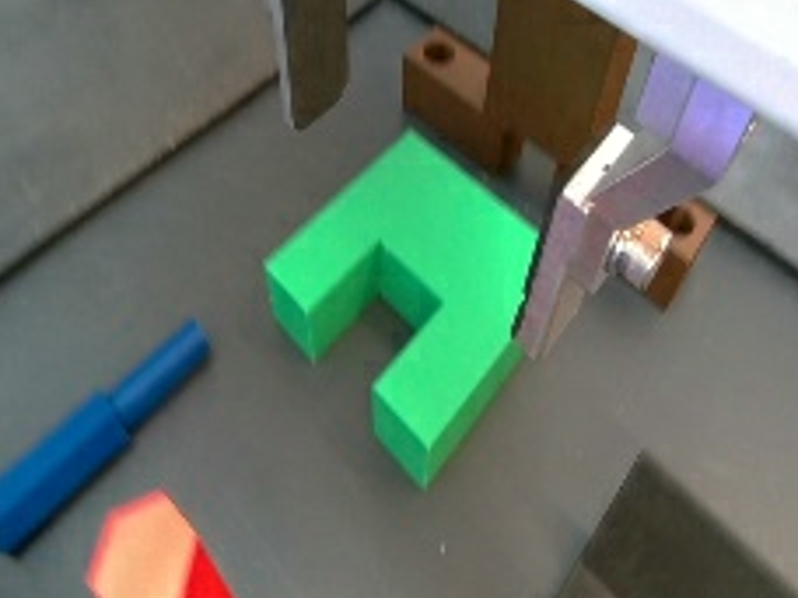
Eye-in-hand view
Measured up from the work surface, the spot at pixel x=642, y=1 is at 18.4 cm.
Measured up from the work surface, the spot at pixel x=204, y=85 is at 1.8 cm.
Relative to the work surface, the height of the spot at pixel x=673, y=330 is 0.0 cm.
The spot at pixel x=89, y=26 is 5.6 cm above the work surface.
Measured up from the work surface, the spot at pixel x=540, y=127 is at 4.0 cm.
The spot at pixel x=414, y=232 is 2.9 cm above the work surface.
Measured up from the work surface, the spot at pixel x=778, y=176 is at 2.5 cm.
